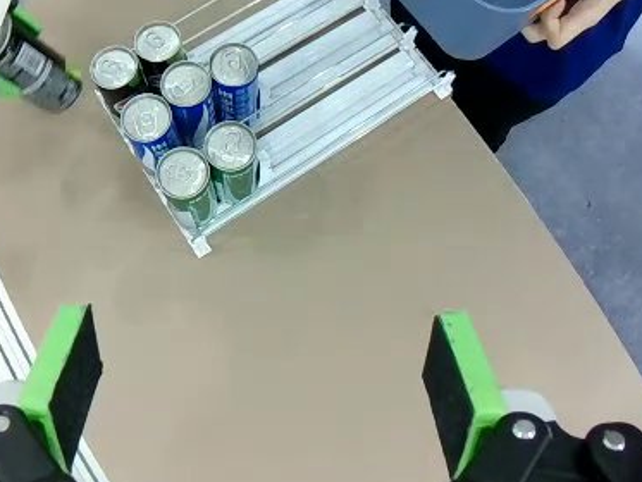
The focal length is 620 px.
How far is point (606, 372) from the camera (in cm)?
64.0
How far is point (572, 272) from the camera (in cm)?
68.3
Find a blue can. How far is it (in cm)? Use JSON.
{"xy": [147, 117], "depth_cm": 60.6}
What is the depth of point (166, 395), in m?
0.65
